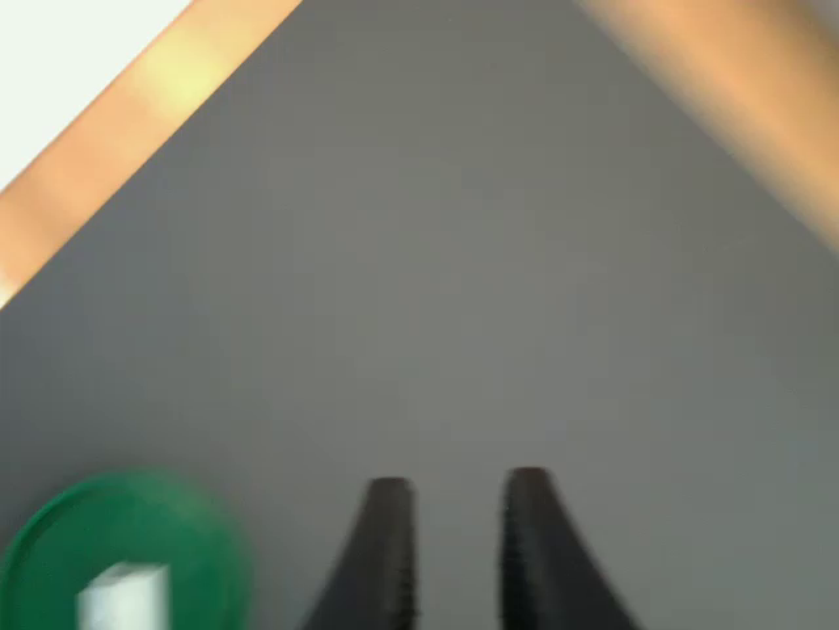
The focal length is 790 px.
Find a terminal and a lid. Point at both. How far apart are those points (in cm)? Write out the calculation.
Terminal: at (123, 592), depth ~ 27.0 cm
Lid: at (72, 530), depth ~ 28.3 cm
Gap across the image ~ 2.8 cm
Depth gap = 28.3 - 27.0 = 1.3 cm
Distance = sqrt(gap across the image**2 + depth gap**2) = sqrt(2.8**2 + 1.3**2) = 3.1 cm
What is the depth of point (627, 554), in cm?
31.1
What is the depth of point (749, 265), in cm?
32.5
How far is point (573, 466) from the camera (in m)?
0.31
